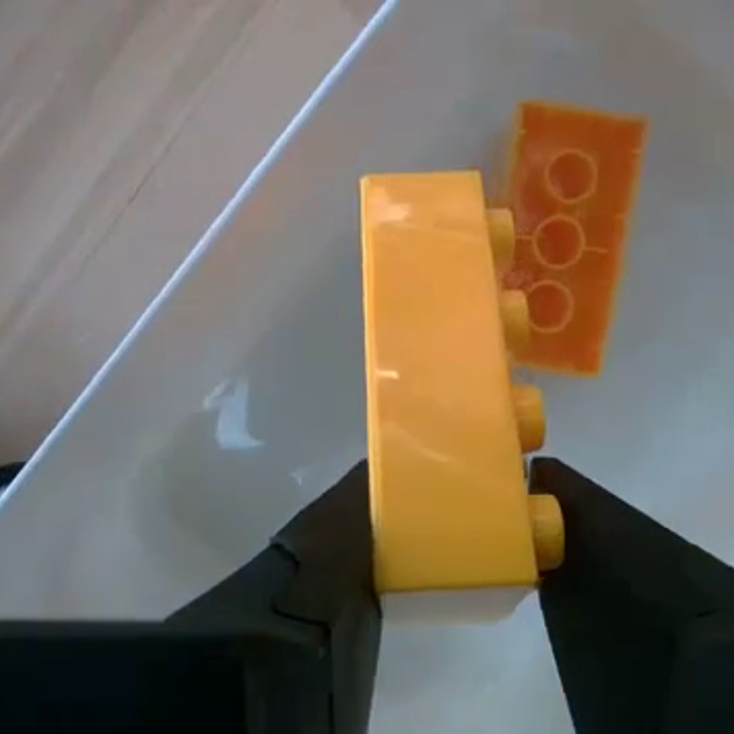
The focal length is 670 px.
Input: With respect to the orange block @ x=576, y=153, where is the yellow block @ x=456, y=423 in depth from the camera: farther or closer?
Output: closer
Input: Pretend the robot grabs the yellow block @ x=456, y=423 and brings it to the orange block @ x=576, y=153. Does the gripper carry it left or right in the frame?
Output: right
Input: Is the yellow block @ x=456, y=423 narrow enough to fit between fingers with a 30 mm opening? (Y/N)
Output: Y
